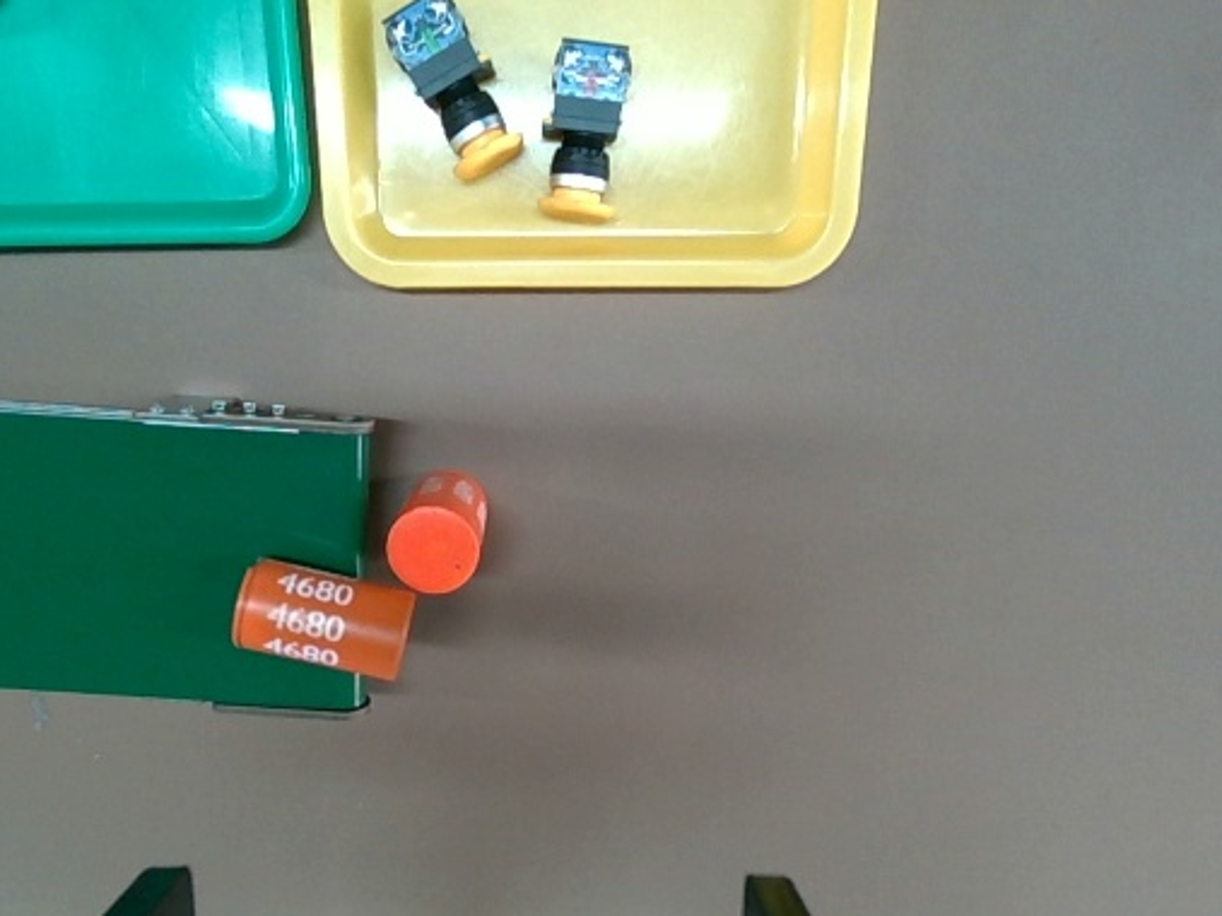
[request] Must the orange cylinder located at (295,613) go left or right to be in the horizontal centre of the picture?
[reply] Right.
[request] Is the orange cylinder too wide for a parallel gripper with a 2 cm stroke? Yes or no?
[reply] Yes.
